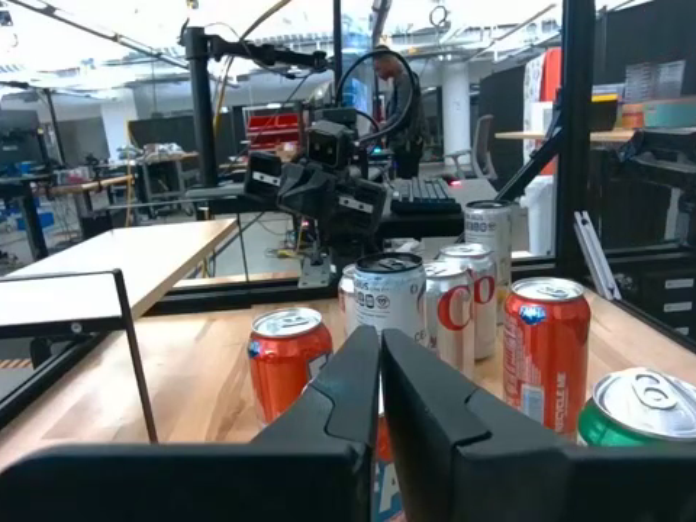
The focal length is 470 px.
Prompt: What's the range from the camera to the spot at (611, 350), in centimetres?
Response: About 52.6 centimetres.

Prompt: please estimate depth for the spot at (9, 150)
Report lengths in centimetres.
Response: About 367.9 centimetres.

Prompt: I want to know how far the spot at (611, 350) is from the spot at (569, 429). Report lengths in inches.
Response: About 7.4 inches.

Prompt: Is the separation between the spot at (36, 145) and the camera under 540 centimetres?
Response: Yes.

